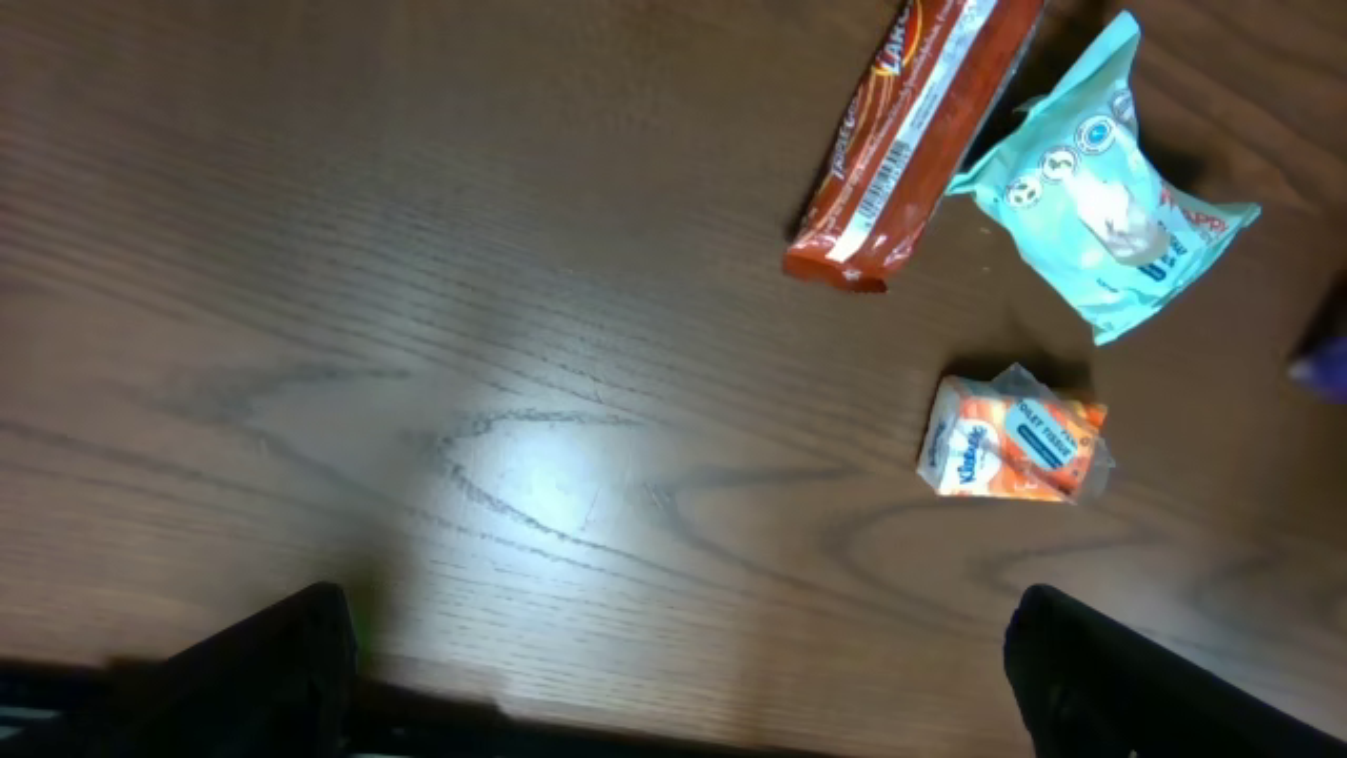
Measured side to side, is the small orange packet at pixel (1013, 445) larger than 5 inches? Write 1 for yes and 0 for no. 0
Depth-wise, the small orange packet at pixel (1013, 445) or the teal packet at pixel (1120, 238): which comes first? the teal packet
